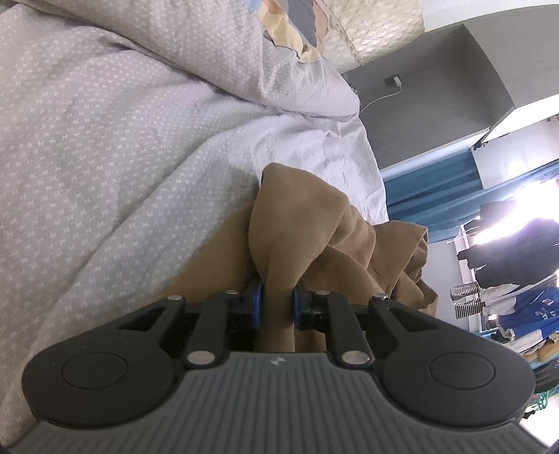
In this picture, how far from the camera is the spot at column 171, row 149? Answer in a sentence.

From the lens, the spot at column 171, row 149 is about 17.3 centimeters away.

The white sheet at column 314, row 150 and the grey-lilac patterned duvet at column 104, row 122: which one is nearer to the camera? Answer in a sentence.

Of the grey-lilac patterned duvet at column 104, row 122 and the white sheet at column 314, row 150, the one nearer the lens is the grey-lilac patterned duvet.

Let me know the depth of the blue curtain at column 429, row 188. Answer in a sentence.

The camera is separated from the blue curtain at column 429, row 188 by 202.5 centimeters.

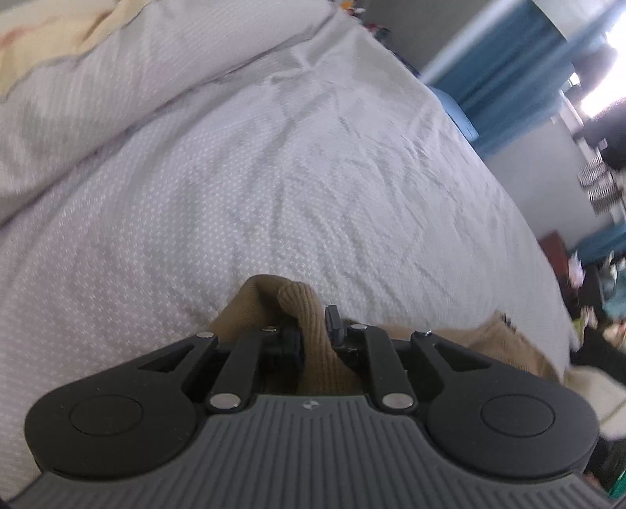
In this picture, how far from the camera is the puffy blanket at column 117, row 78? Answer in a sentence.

From the lens, the puffy blanket at column 117, row 78 is about 14.2 centimeters away.

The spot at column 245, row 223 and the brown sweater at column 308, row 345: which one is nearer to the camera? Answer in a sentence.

Of the brown sweater at column 308, row 345 and the spot at column 245, row 223, the one nearer the lens is the brown sweater at column 308, row 345.

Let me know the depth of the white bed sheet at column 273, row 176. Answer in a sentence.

The camera is separated from the white bed sheet at column 273, row 176 by 27.1 centimeters.

